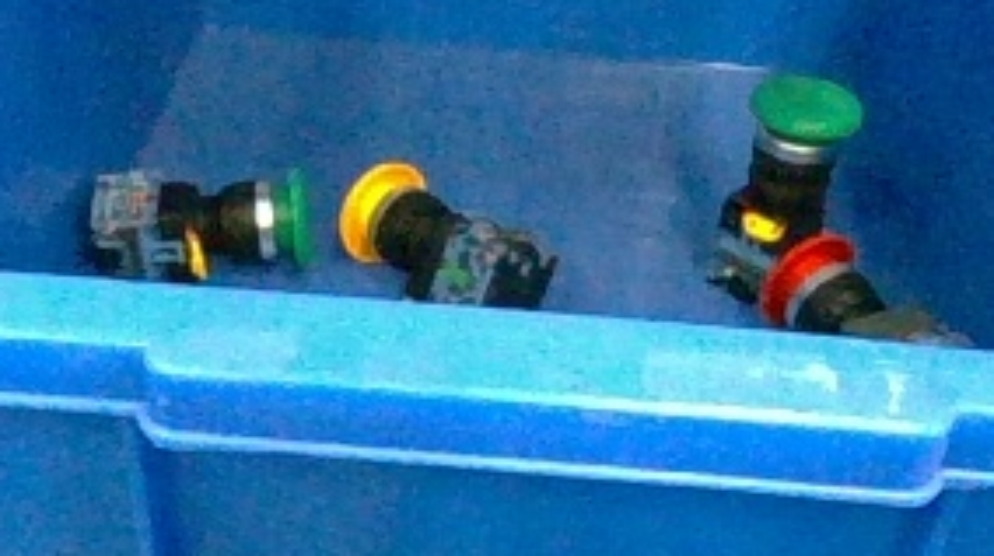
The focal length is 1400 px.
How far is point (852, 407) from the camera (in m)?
0.200
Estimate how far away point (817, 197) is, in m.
0.510
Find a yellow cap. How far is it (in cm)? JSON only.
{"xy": [383, 183], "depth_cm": 50.5}
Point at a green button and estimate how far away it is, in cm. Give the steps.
Pixel: (803, 106)
Opposite edges: (752, 102), (863, 120)
Span in pixels = √((863 − 752)² + (120 − 102)²) = 112 px
Real span ≈ 4.0 cm
Depth = focal length × real span / span in pixels = 1400 × 4.0 / 112 = 50.0 cm
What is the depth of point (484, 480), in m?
0.227
